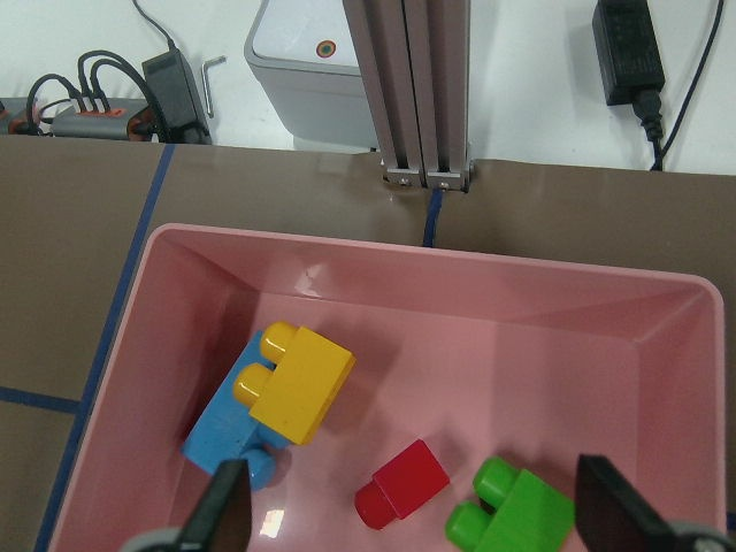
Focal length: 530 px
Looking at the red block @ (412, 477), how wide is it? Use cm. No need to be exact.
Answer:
3
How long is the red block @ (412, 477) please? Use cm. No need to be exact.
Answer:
6
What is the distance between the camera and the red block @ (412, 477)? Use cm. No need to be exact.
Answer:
32
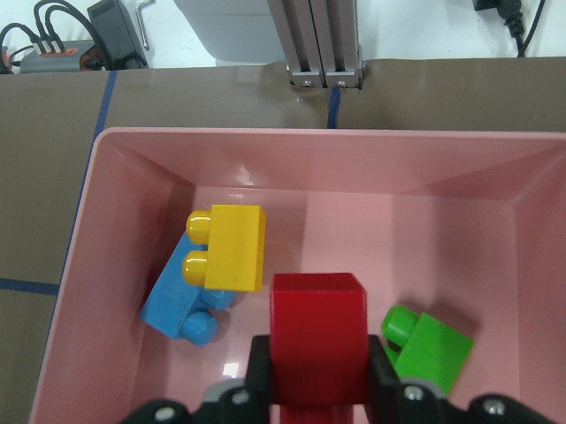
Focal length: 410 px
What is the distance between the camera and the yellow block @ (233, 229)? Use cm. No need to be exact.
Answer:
30
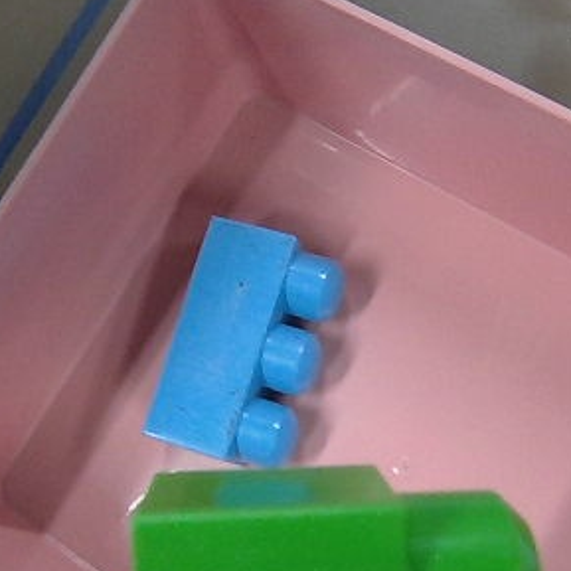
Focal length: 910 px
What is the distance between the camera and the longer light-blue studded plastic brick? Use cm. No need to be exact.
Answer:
37
